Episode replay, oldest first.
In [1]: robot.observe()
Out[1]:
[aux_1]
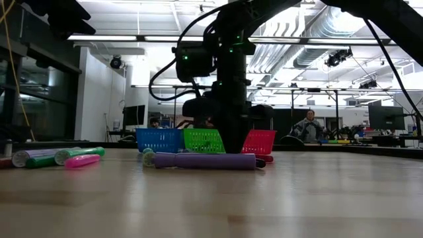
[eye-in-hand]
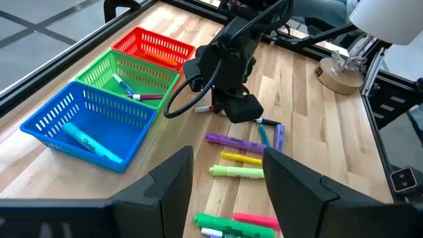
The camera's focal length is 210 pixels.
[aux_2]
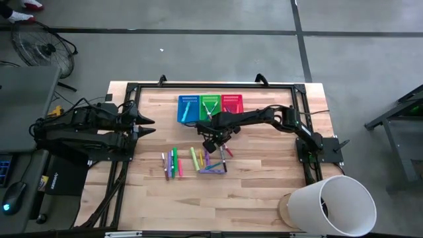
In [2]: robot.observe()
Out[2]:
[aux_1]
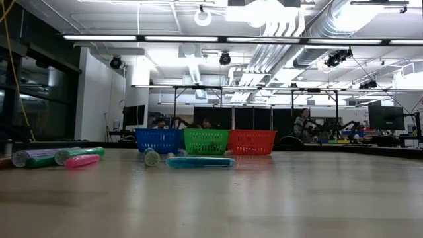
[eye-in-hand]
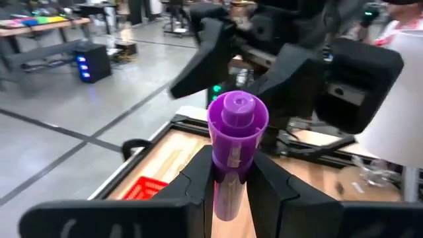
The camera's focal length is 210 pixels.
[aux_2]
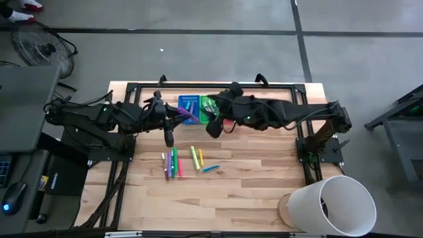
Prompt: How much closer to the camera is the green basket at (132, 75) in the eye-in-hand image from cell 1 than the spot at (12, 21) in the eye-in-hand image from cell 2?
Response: 2.109 metres

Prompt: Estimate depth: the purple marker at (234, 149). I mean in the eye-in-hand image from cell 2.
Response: approximately 0.072 metres

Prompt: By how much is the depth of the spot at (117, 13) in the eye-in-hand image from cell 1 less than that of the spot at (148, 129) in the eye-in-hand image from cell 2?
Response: 1.672 metres

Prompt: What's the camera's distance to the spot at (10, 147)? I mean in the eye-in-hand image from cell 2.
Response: approximately 1.948 metres

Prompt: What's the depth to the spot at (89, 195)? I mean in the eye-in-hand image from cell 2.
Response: approximately 1.546 metres

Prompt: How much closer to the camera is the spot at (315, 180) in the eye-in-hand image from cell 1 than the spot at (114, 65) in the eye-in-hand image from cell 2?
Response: 3.921 metres

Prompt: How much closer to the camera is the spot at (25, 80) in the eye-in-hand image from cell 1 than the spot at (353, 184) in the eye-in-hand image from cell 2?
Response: 0.198 metres

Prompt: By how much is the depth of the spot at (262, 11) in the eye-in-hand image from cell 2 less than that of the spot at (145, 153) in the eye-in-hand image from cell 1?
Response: 0.183 metres

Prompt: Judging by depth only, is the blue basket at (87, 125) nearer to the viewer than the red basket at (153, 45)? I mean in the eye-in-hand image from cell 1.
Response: yes

